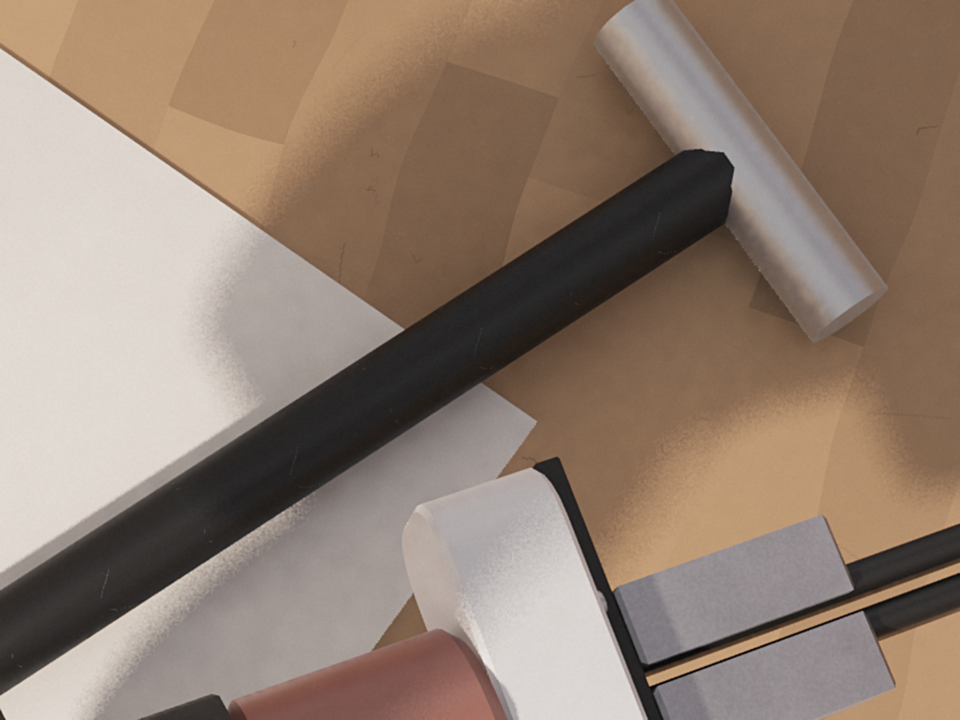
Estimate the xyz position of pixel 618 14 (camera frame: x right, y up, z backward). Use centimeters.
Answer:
(4.0, 10.1, -63.9)

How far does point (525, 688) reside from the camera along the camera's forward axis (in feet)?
1.412

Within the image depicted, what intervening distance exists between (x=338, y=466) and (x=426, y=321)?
48 mm

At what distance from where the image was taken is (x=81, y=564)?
59.7 cm

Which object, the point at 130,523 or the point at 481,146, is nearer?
the point at 130,523

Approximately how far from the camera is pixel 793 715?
44.8cm

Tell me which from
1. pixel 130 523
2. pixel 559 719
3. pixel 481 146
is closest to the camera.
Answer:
pixel 559 719

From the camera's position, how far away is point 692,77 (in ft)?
2.076

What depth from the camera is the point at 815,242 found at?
24.42 inches

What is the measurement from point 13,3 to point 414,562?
28.3 centimetres

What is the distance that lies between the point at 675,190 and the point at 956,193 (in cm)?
9.1

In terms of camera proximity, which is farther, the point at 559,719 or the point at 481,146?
the point at 481,146

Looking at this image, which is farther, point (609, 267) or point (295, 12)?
point (295, 12)

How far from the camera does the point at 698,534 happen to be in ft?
2.059

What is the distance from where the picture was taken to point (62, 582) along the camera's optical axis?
1.952 feet

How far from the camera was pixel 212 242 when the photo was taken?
25.45 inches

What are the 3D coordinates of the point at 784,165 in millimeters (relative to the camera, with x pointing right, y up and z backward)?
(87, 56, -628)

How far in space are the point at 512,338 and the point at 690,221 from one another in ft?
0.202

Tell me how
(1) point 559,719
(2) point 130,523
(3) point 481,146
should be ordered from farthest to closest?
(3) point 481,146 > (2) point 130,523 > (1) point 559,719

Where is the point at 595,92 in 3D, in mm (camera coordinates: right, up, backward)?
(35, 81, -661)

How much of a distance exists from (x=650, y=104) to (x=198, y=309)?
0.476 feet

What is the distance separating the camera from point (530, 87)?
66.2 cm

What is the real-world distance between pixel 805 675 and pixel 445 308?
0.662 feet
